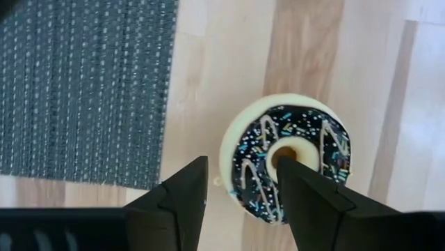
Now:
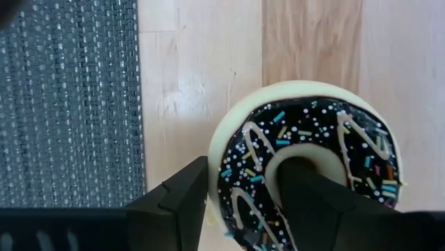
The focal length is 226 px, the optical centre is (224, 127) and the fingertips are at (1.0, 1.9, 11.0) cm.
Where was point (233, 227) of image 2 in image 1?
[238, 187]
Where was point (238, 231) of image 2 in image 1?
[241, 190]
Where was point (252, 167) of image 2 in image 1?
[261, 146]
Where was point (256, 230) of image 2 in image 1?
[254, 191]
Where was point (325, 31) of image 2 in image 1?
[311, 58]
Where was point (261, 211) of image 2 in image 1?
[260, 178]
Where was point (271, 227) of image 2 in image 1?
[264, 191]
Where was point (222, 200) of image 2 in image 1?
[235, 167]
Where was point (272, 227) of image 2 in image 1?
[265, 191]
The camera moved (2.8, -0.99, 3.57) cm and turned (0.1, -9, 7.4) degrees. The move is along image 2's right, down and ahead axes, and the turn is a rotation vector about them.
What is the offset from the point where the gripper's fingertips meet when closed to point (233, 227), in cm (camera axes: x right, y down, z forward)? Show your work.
In image 1: (238, 187)
Lens distortion: small
With the camera's turn undone = (238, 187) rotated by (-0.1, 9, -7.4) degrees = (282, 184)
Disparity in x = 282 − 233 = 49 px
Pixels from centre = 282 − 224 = 58 px
Depth = (focal length × move right − pixels from centre × move ahead) ÷ disparity = (226 × 2.8 − 58 × 3.57) ÷ 49 = (632.8 − 207.06) ÷ 49 = 425.74 ÷ 49 = 8.7 cm
Right of the camera = (x − centre x) × depth ÷ focal length = (233 − 224) × 8.7 ÷ 226 = 0.3 cm
Down from the camera = (y − centre y) × depth ÷ focal length = (227 − 127) × 8.7 ÷ 226 = 3.8 cm
From the fingertips = (right, down, depth) − fingertips = (0.3, 3.8, 8.7) − (1.0, 1.9, 11.0) = (-0.7, 1.9, -2.3) cm
Is that point where the fingertips would close? maybe
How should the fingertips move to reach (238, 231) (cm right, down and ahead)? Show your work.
In image 1: (241, 190)
Lens distortion: small
With the camera's turn undone = (241, 190) rotated by (-0.1, 9, -7.4) degrees = (286, 187)
Disparity in x = 286 − 238 = 48 px
Pixels from centre = 286 − 224 = 62 px
Depth = (focal length × move right − pixels from centre × move ahead) ÷ disparity = (226 × 2.8 − 62 × 3.57) ÷ 48 = (632.8 − 221.34) ÷ 48 = 411.46 ÷ 48 = 8.6 cm
Right of the camera = (x − centre x) × depth ÷ focal length = (238 − 224) × 8.6 ÷ 226 = 0.5 cm
Down from the camera = (y − centre y) × depth ÷ focal length = (231 − 127) × 8.6 ÷ 226 = 4.0 cm
From the fingertips = (right, down, depth) − fingertips = (0.5, 4.0, 8.6) − (1.0, 1.9, 11.0) = (-0.5, 2.1, -2.4) cm
Is that point where the fingertips would close? maybe
